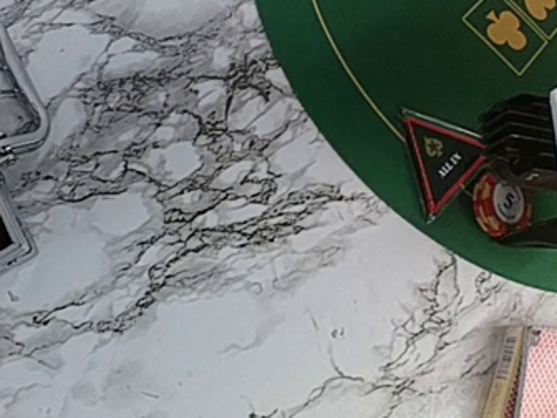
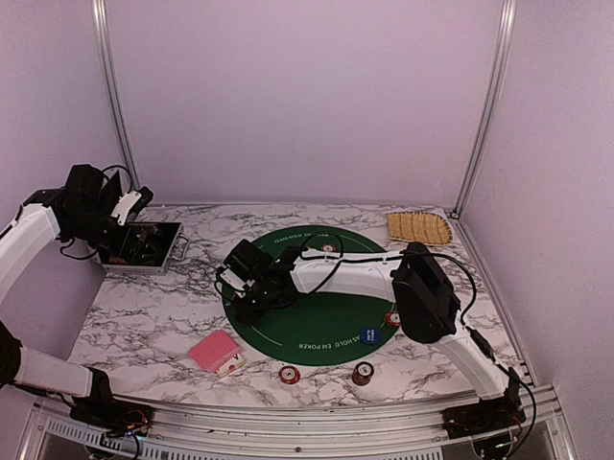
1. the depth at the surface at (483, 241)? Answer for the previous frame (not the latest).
roughly 32.2 cm
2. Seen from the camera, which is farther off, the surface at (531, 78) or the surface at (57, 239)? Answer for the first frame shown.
the surface at (531, 78)
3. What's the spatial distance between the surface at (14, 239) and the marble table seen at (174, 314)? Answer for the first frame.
roughly 9.3 cm
